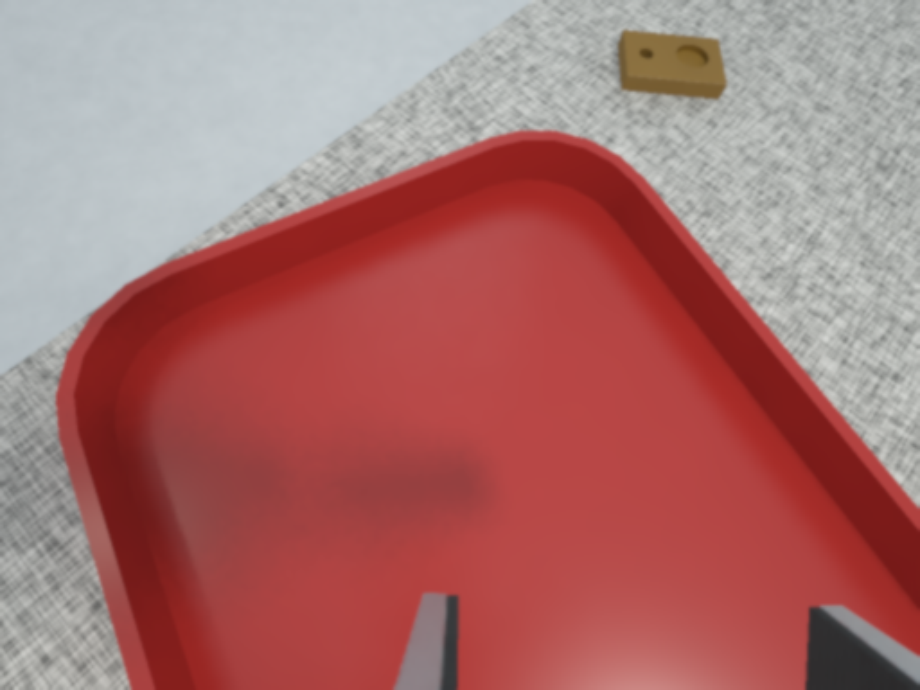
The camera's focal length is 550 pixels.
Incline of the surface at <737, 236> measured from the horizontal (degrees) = 0
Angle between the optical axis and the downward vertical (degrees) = 24
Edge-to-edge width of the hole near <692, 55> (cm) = 2.1
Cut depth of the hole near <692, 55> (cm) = 0.4
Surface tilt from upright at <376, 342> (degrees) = 90
